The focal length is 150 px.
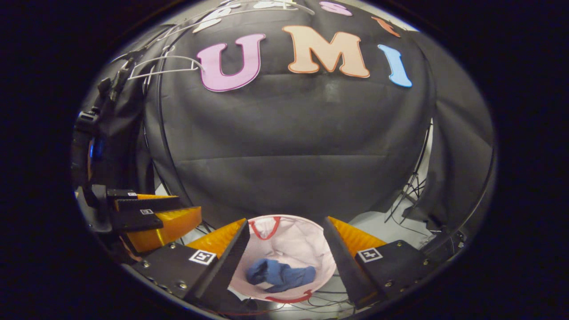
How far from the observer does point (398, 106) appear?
0.44 metres

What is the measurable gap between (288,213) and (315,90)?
0.66 metres

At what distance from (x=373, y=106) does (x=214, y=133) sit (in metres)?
0.65

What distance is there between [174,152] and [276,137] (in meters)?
0.46

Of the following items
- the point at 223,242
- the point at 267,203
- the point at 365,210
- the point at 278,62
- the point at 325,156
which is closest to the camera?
the point at 223,242

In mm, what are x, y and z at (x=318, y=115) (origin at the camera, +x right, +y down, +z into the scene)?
(121, -195, 479)

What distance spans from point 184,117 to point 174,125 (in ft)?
0.20

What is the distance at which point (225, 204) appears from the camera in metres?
0.67

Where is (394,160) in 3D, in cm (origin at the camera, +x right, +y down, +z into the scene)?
(57.8, -1.6, 59.1)

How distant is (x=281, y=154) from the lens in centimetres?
54.5

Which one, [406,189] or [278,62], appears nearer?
[278,62]

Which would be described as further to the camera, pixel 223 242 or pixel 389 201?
pixel 389 201

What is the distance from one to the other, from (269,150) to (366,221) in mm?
1217

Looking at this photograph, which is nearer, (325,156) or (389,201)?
(325,156)

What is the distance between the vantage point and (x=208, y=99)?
1.459ft

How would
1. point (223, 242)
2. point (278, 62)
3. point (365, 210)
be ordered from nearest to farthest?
1. point (223, 242)
2. point (278, 62)
3. point (365, 210)

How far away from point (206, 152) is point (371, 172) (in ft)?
2.48

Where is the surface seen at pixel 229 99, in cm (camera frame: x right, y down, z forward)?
(-20.6, -26.8, 44.9)

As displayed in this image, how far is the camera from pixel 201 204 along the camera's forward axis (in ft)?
2.09

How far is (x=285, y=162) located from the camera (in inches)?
22.06

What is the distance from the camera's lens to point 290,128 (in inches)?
19.67

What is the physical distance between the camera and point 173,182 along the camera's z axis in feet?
1.75

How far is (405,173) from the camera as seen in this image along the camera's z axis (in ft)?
2.27
